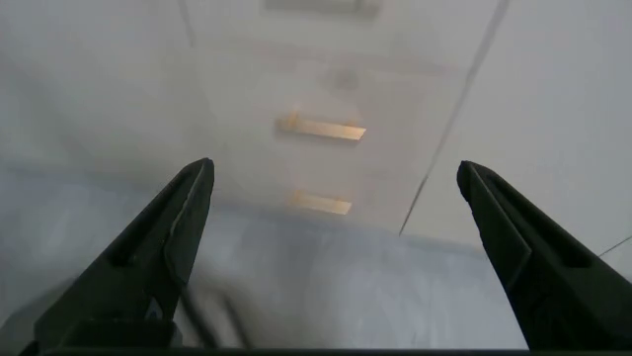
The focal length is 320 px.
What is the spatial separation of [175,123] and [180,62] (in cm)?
15.6

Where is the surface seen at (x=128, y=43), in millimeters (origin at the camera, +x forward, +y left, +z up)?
(524, 301, 216)

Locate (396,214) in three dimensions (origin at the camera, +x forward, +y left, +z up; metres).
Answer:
(0.746, -0.188, -0.086)

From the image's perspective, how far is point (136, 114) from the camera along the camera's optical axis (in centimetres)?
65.7

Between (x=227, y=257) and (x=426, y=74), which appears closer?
(x=426, y=74)

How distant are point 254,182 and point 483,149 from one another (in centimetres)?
47.8

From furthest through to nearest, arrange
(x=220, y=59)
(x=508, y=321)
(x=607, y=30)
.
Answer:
1. (x=508, y=321)
2. (x=220, y=59)
3. (x=607, y=30)

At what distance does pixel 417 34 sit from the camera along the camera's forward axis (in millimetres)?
422

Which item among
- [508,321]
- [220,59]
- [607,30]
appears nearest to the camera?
[607,30]

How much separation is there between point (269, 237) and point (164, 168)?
1.014 ft

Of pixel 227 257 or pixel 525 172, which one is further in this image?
pixel 227 257

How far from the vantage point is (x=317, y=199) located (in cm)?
75.6

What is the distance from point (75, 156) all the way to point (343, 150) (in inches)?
27.71

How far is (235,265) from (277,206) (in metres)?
0.190

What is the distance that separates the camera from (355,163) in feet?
2.092

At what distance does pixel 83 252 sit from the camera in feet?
2.635

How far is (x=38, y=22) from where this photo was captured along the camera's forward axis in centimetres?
52.8

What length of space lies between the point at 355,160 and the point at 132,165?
1.855 ft

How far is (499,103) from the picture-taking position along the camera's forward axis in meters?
0.476

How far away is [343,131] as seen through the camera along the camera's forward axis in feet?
1.873

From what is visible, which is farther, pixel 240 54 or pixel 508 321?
pixel 508 321

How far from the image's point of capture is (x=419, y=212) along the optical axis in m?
0.724

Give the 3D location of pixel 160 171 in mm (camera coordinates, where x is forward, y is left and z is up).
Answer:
(806, 383, 12)
